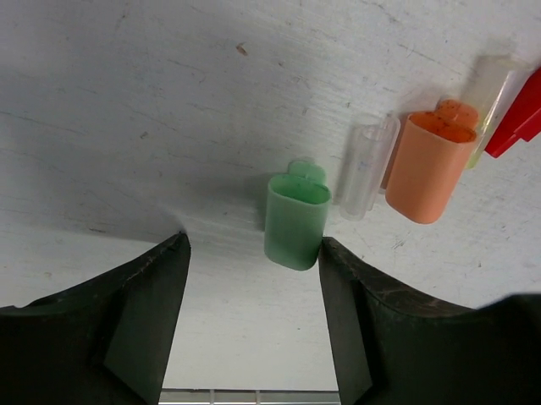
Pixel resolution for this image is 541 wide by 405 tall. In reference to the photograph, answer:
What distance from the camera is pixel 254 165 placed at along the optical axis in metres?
0.128

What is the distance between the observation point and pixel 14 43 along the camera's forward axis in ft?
0.293

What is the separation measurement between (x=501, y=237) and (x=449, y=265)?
0.031 m

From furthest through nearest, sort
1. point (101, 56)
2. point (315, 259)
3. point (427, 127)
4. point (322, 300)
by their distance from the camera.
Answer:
point (322, 300), point (315, 259), point (427, 127), point (101, 56)

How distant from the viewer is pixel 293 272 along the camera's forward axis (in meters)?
0.179

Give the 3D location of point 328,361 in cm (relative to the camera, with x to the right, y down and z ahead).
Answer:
(4.7, 13.0, 27.0)

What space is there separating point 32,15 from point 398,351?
0.118m

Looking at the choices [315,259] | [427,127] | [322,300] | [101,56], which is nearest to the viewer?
[101,56]

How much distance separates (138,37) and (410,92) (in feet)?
0.292

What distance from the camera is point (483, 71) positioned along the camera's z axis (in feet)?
0.372

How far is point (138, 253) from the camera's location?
0.499ft

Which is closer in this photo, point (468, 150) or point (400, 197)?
point (468, 150)

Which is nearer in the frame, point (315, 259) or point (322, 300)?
point (315, 259)

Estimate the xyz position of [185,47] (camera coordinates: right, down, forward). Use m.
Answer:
(-0.025, -0.045, 0.096)

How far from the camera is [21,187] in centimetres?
12.0

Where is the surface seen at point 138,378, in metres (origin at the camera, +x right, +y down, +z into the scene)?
(-0.038, 0.050, 0.093)

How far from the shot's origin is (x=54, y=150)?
0.367ft

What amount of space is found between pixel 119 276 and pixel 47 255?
0.244 ft

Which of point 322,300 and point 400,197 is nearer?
point 400,197

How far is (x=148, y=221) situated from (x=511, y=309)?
129mm

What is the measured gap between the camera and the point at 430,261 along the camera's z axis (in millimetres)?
190

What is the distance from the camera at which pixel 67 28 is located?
0.088 meters

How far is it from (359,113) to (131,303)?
96 millimetres
